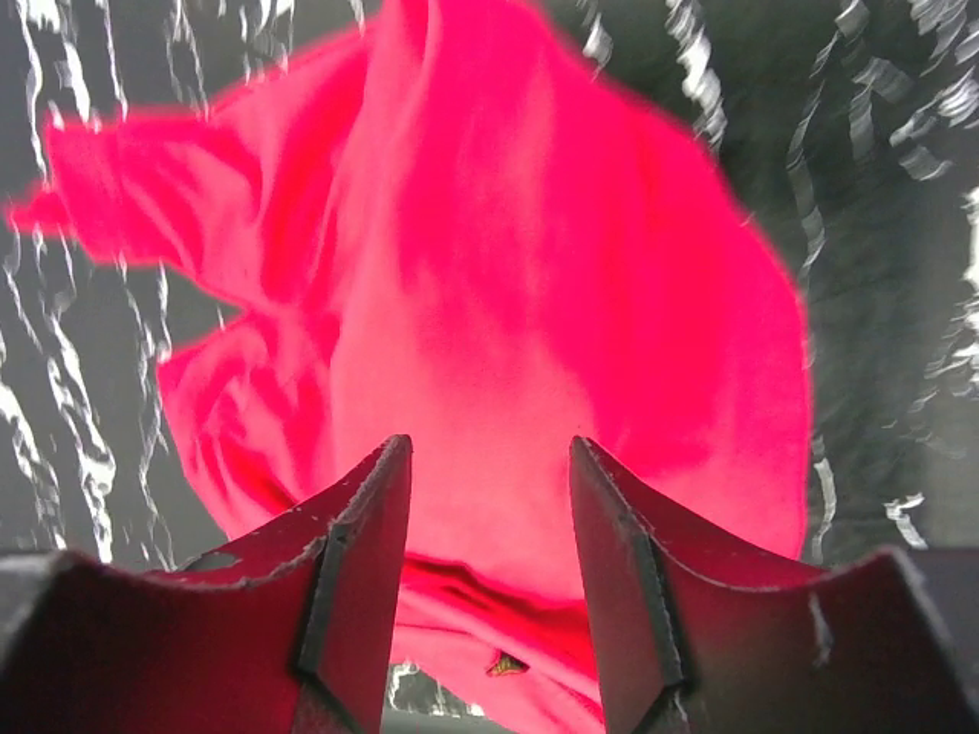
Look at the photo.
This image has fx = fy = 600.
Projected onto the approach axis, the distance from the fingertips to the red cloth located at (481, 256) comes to 9 centimetres.
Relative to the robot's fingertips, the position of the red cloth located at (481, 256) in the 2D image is higher.
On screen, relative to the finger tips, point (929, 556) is lower.
